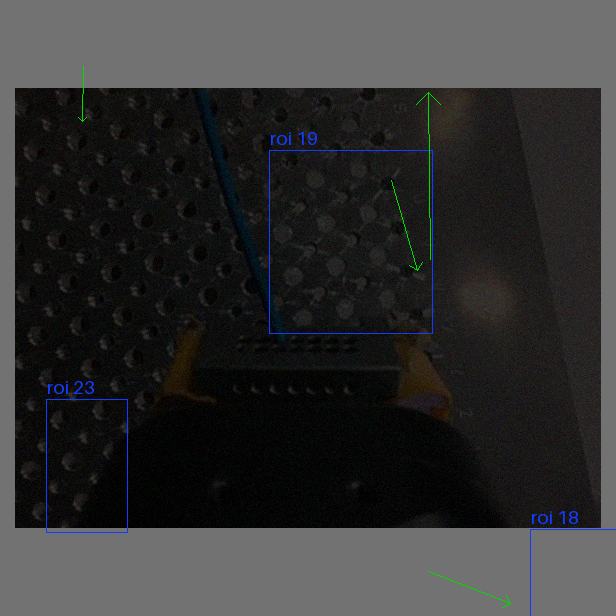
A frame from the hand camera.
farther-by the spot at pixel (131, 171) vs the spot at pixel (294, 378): 14.8 centimeters.
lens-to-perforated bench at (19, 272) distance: 25.4 centimeters.
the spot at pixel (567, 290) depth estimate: 26.9 centimeters.
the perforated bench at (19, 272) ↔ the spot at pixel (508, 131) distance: 23.6 centimeters.
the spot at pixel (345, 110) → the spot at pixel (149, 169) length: 9.4 centimeters.
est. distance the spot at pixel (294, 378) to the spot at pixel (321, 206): 16.3 centimeters.
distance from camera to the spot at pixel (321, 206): 26.0 centimeters.
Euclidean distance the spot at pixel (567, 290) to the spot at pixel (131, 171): 21.4 centimeters.
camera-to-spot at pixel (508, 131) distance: 26.2 centimeters.
